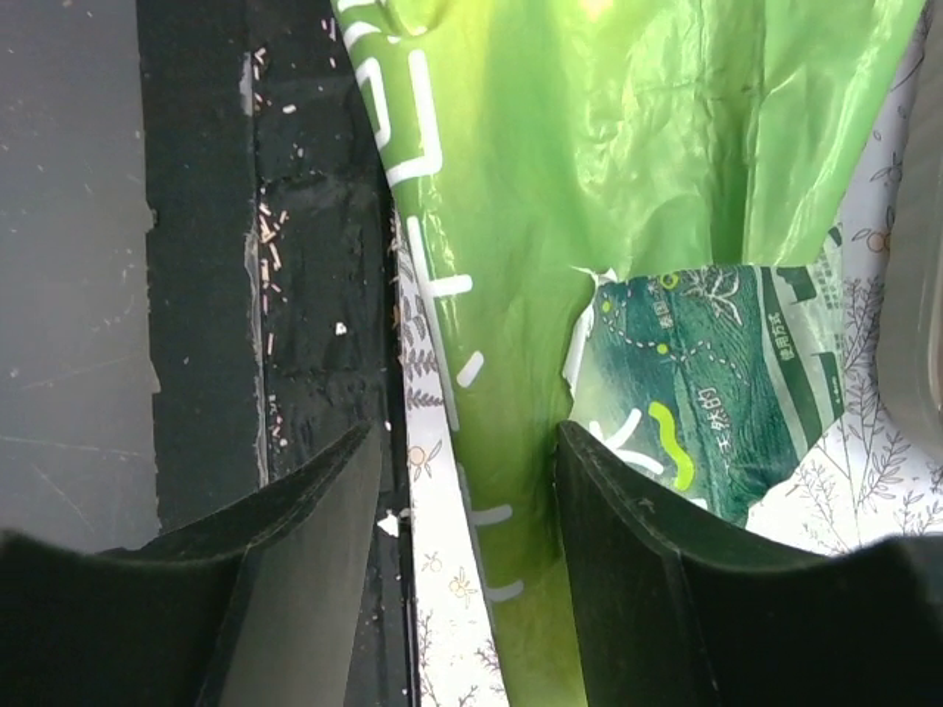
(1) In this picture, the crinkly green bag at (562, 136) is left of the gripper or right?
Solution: right
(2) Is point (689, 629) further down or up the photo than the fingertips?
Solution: down
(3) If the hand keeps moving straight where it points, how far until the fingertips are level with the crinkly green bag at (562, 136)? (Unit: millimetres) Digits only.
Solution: 31
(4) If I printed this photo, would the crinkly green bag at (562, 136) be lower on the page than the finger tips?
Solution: no
